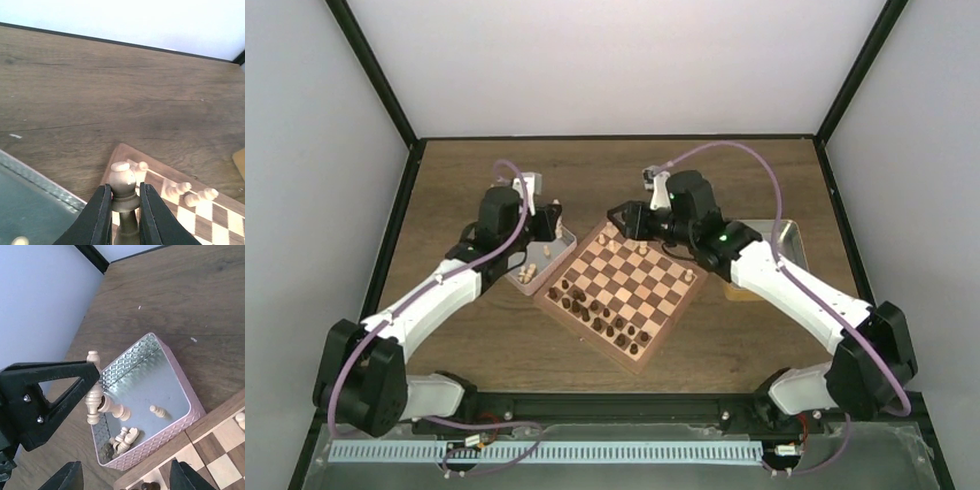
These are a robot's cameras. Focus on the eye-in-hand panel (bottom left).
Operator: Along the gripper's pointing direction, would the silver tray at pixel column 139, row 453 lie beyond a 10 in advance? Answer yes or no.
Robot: No.
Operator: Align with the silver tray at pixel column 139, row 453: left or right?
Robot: I'd say right.
